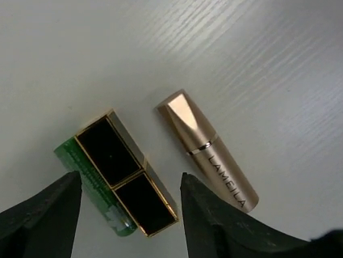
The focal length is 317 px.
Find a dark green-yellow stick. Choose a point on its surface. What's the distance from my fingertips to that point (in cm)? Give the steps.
Where the fingertips would meet: at (130, 178), depth ~ 14.9 cm
Dark green-yellow stick: at (95, 185), depth ~ 18.5 cm
Forward = object depth - fingertip depth = 18.5 - 14.9 = 3.6 cm
Right of the fingertips ~ -2.2 cm
Down from the fingertips ~ 0.8 cm
Distance = sqrt(forward**2 + right**2 + down**2) = sqrt(3.6**2 + (-2.2)**2 + 0.8**2) = 4.3 cm
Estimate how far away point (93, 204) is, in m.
0.21
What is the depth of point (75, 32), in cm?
18.2
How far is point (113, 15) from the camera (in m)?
0.18
